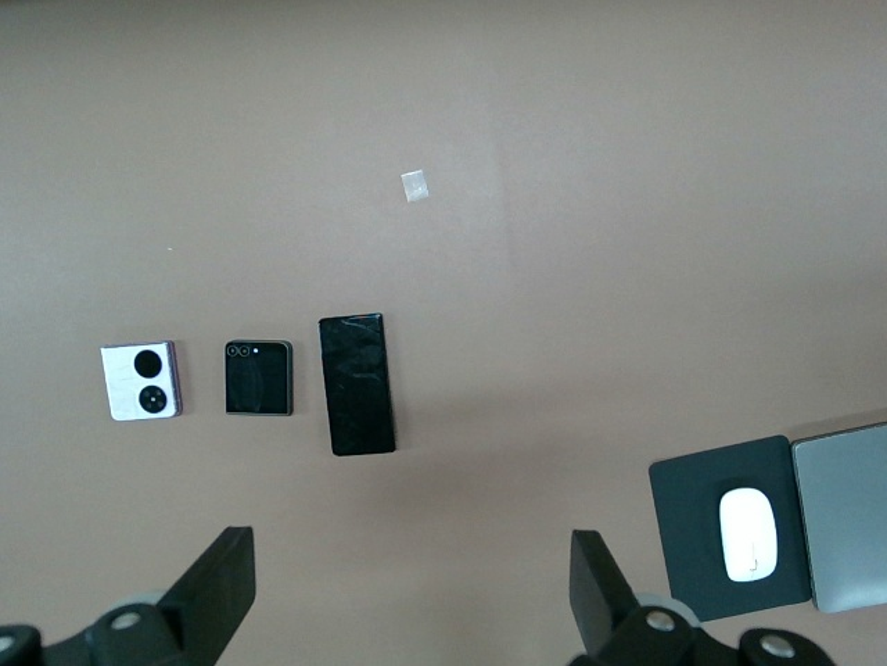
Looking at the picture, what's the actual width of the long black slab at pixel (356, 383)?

2.8 inches.

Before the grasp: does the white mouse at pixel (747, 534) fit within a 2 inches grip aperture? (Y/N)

N.

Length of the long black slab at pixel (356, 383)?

6.2 inches.

